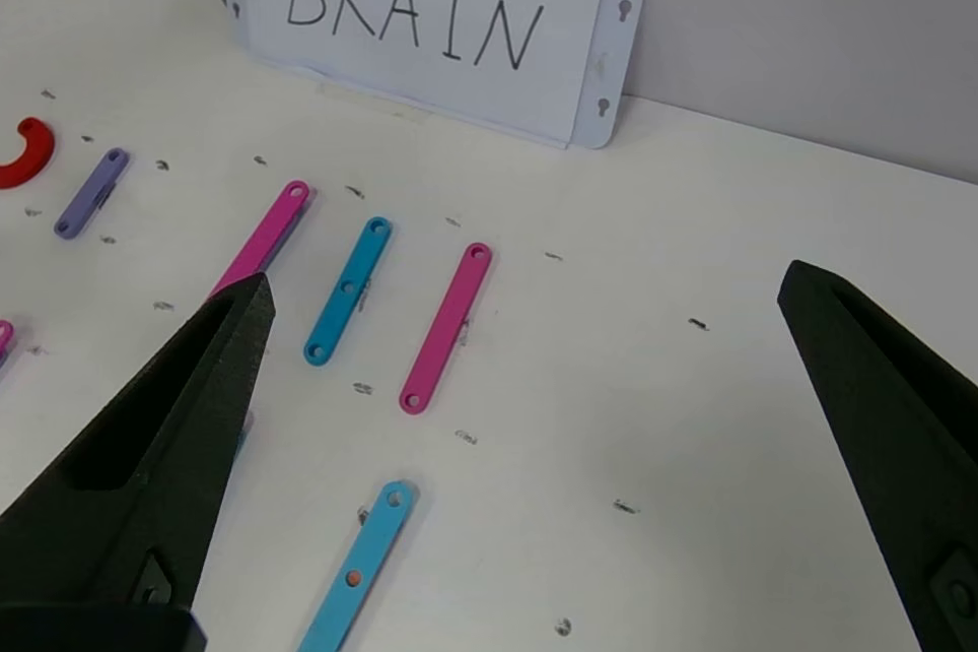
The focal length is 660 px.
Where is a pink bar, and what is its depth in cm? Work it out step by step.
Position in the image: (459, 298)
Edge pixels: (408, 412), (483, 244)
Size in the image = sqrt((483 - 408)^2 + (412 - 244)^2) = 184 px
True size: about 12.8 cm
Depth = focal length * true size / size in the image = 660 * 12.8 / 184 = 45.9 cm
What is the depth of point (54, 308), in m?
0.496
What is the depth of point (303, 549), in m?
0.400
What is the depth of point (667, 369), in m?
0.419
